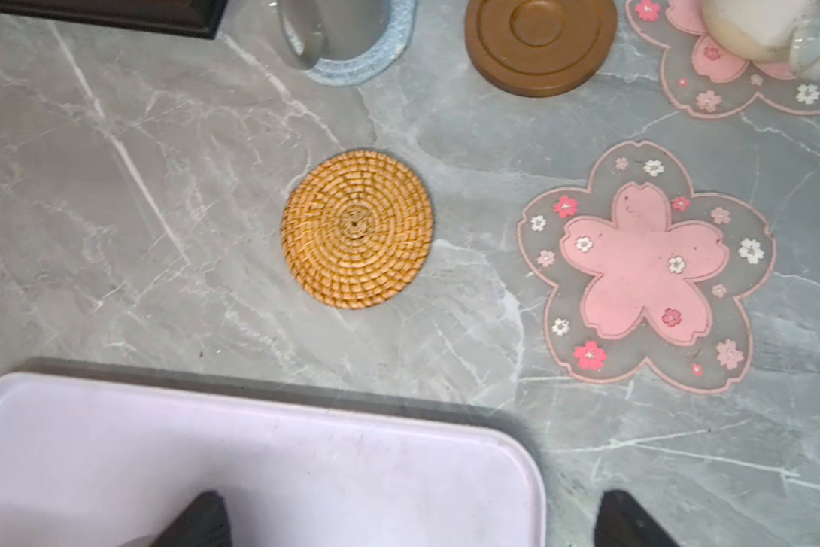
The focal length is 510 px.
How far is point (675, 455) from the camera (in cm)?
29.1
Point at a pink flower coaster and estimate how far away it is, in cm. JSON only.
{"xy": [651, 257], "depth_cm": 32.3}
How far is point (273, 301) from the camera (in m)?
0.350
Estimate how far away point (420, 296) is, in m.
0.337
